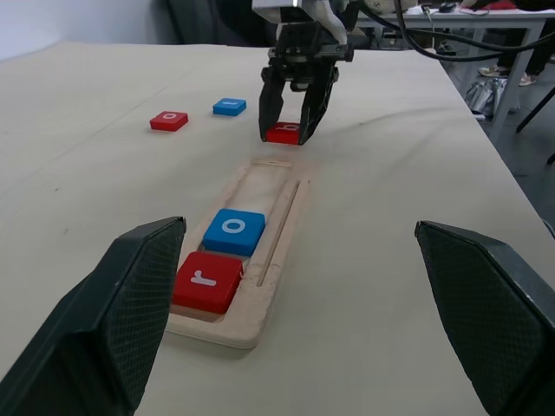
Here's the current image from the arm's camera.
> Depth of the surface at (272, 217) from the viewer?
24.0 cm
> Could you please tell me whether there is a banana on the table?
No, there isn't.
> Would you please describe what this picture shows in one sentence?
A robot gripper holds a red block above a pale table, where a wooden tray contains a blue block and a red block with letters on them, and two more blocks lie nearby.
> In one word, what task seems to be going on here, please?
Spelling
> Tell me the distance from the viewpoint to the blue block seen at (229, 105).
40.6 cm
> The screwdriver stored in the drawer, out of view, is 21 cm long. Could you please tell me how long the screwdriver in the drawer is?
The screwdriver in the drawer is 21 cm long.
